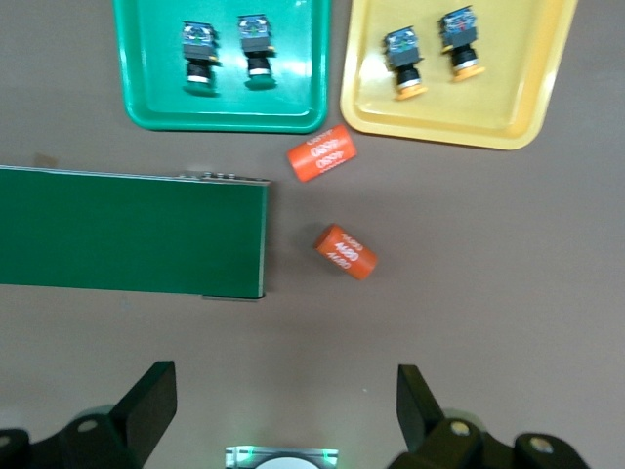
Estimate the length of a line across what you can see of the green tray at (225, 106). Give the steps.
Physical span ≈ 25.4 cm
Edges: (119, 66), (328, 66)
Span in the image = 328 - 119 = 209 px
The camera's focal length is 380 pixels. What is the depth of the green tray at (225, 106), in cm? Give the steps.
Distance from the camera = focal length * physical span / span in the image = 380 * 25.4 / 209 = 46.2 cm
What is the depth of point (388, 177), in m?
0.529
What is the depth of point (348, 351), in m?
0.608
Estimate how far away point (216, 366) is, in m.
0.609
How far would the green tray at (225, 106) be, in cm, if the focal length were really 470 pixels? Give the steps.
Distance from the camera = focal length * physical span / span in the image = 470 * 25.4 / 209 = 57.1 cm
